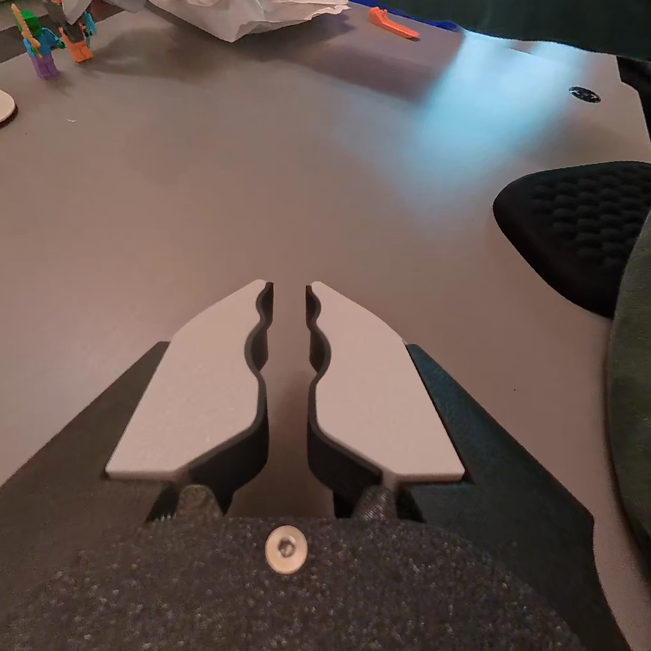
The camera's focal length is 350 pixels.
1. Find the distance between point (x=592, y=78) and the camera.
44.6 cm
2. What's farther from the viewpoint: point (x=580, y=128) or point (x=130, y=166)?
point (x=580, y=128)
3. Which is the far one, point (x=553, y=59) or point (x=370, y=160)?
point (x=553, y=59)
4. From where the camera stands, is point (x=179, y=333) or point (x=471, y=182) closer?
point (x=179, y=333)
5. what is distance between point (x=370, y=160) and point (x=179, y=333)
24.5 cm
